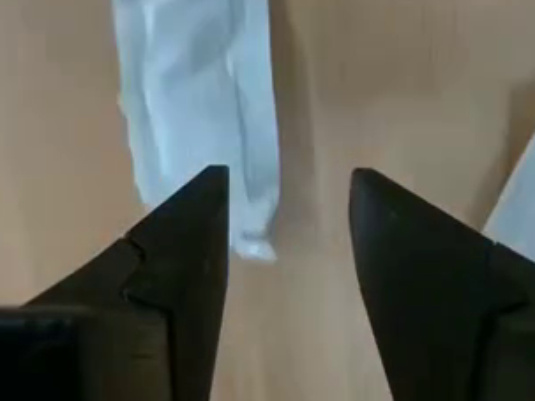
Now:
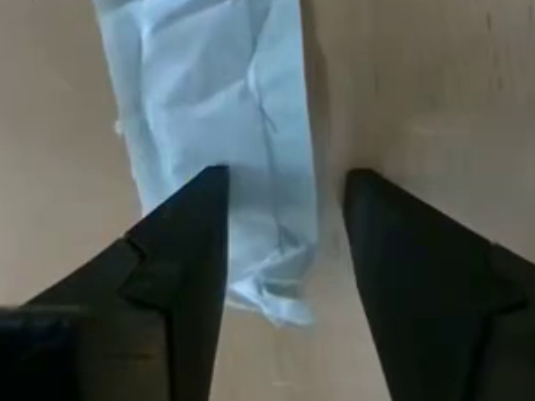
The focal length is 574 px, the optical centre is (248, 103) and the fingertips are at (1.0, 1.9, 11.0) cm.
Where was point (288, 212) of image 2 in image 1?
[256, 170]
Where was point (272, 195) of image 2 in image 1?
[243, 157]
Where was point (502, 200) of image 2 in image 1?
[436, 168]
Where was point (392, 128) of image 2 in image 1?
[350, 107]
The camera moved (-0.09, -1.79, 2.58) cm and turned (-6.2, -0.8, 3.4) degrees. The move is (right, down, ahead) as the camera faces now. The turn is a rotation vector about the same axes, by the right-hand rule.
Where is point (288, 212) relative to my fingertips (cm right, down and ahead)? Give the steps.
Same point in image 1: (256, 170)
Lens distortion: small
With the camera's turn undone = (256, 170) rotated by (6.2, 0.8, -3.4) degrees = (266, 107)
Disparity in y = 107 - 212 = -105 px
Pixels from centre = 107 - 103 = 4 px
Depth = (focal length × move down - pixels from centre × move ahead) / disparity = (574 × (-1.79) - 4 × 2.58) / (-105) = (-1027.46 - 10.32) / (-105) = -1037.78 / (-105) = 9.9 cm
Right of the camera = (x - centre x) × depth / focal length = (288 - 248) × 9.9 / 574 = 0.7 cm
Down from the camera = (y - centre y) × depth / focal length = (212 - 103) × 9.9 / 574 = 1.9 cm
From the fingertips = (right, down, depth) - fingertips = (0.7, 1.9, 9.9) - (1.0, 1.9, 11.0) = (-0.3, 0.0, -1.1) cm
Between the fingers? yes
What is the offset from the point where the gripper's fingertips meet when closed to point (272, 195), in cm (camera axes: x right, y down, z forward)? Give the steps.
Same point in image 1: (243, 157)
Lens distortion: small
With the camera's turn undone = (243, 157) rotated by (6.2, 0.8, -3.4) degrees = (252, 95)
Disparity in y = 95 - 195 = -100 px
Pixels from centre = 95 - 103 = -8 px
Depth = (focal length × move down - pixels from centre × move ahead) / disparity = (574 × (-1.79) - (-8) × 2.58) / (-100) = (-1027.46 - (-20.64)) / (-100) = -1006.82 / (-100) = 10.1 cm
Right of the camera = (x - centre x) × depth / focal length = (272 - 248) × 10.1 / 574 = 0.4 cm
Down from the camera = (y - centre y) × depth / focal length = (195 - 103) × 10.1 / 574 = 1.6 cm
From the fingertips = (right, down, depth) - fingertips = (0.4, 1.6, 10.1) - (1.0, 1.9, 11.0) = (-0.6, -0.3, -0.9) cm
Between the fingers? yes
